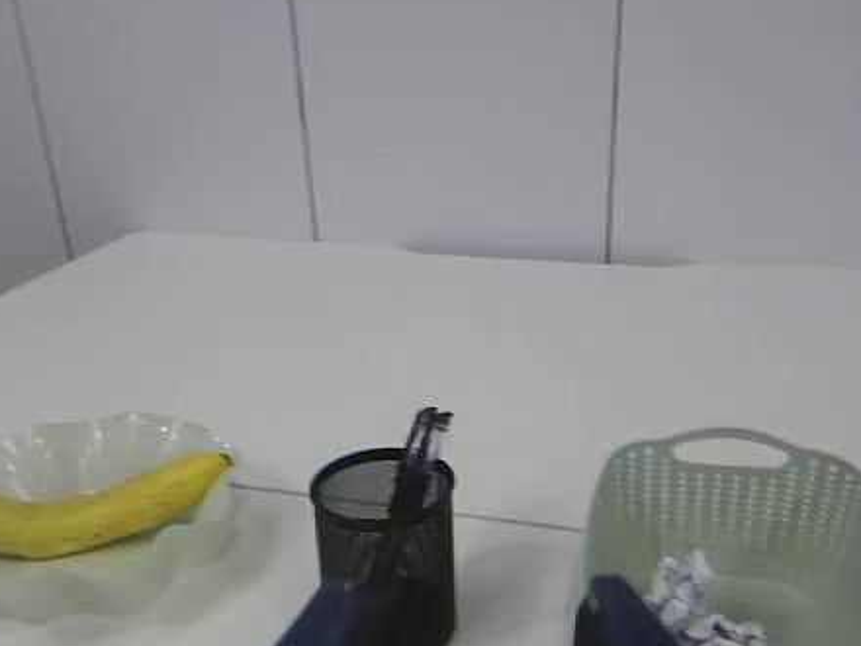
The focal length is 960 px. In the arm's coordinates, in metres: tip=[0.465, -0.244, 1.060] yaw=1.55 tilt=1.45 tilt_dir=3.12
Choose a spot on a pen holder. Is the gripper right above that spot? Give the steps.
Pen holder: pixel (386, 553)
Going straight down, the gripper lands: below the image
Gap right in the image ≈ -0.041 m
Gap up in the image ≈ 0.309 m
Image right, in the arm's axes = (cos(yaw), sin(yaw)) = (cos(1.55), sin(1.55)) = (0.021, 1.000)
Image up, in the arm's axes = (-sin(yaw), cos(yaw)) = (-1.000, 0.021)
Move = gap right · image right + gap up · image up = -0.041 · (0.021, 1.000) + 0.309 · (-1.000, 0.021) = (-0.310, -0.035) m
New position = tip + move = (0.465, -0.244) + (-0.310, -0.035) = (0.155, -0.279) m
Length of the move = √((-0.310)² + (-0.035)²) = 0.312 m
Lined up (within 0.02 m)? 0.312 ≥ 0.02, so no
